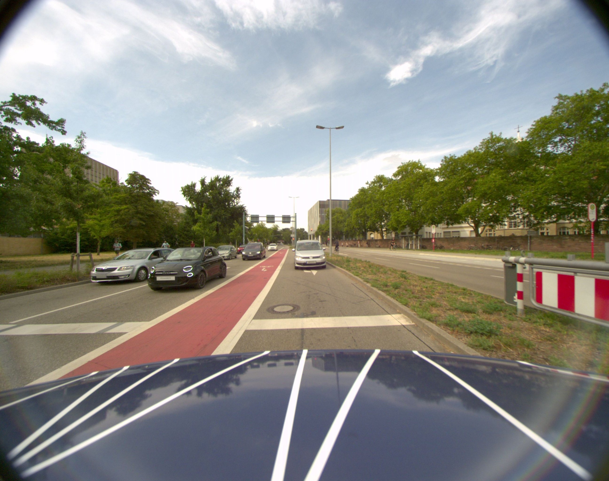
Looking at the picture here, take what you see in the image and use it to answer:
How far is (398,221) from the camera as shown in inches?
1572

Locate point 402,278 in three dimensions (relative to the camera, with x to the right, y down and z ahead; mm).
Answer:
(3349, 1221, 7367)

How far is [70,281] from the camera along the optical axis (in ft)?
29.5

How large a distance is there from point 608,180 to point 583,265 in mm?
19161

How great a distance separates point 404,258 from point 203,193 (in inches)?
1867

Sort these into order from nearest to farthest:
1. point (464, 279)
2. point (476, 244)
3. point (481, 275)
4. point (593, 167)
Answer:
point (464, 279)
point (481, 275)
point (593, 167)
point (476, 244)

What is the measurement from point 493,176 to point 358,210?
25.6m

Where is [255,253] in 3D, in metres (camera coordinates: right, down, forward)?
(-4.73, 1.03, 20.09)

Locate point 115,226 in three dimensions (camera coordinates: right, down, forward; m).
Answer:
(-24.14, -2.15, 27.17)

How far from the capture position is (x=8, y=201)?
11495 millimetres

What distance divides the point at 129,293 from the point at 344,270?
886 centimetres

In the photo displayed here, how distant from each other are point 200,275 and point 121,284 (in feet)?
12.7

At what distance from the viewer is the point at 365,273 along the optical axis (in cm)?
934

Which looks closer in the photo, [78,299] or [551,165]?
[78,299]

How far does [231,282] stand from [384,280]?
6.32 meters

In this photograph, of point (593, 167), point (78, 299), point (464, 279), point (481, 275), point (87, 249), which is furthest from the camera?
point (87, 249)

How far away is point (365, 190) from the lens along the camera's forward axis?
193 ft

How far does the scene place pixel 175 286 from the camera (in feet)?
22.9

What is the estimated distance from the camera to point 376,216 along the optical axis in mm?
49151

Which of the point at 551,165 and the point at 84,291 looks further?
the point at 551,165

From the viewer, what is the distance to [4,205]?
1114 cm

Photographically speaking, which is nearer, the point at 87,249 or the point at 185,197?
the point at 87,249

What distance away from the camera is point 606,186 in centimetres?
2552
